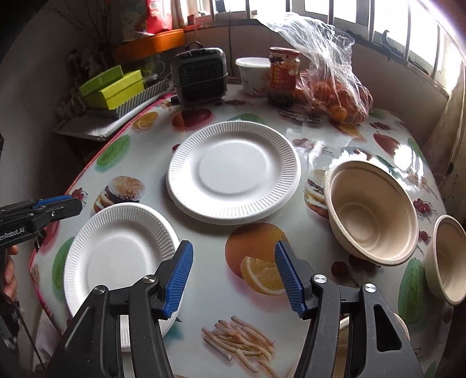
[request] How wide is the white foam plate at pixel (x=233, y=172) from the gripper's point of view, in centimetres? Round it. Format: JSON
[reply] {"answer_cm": 17}
